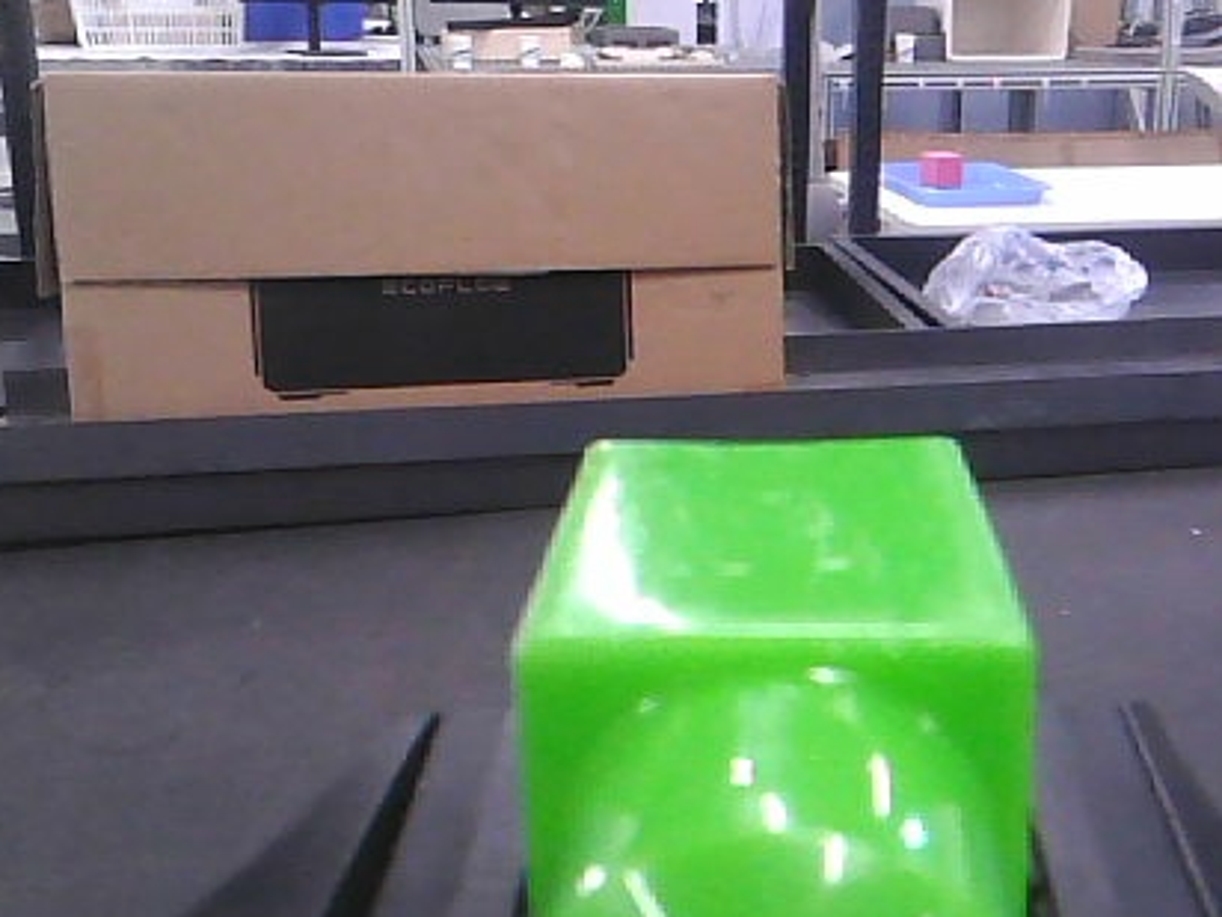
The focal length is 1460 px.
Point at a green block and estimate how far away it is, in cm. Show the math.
Location: (778, 574)
Opposite edges: (523, 799), (1033, 799)
Size in the image = 1033 - 523 = 510 px
Actual size ~ 3.0 cm
Distance from the camera = focal length * actual size / size in the image = 1460 * 3.0 / 510 = 8.6 cm
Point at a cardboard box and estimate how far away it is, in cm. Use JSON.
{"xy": [416, 185], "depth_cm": 92.3}
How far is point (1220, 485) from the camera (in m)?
1.023
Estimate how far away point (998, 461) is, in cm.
103.2
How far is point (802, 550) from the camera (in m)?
0.094
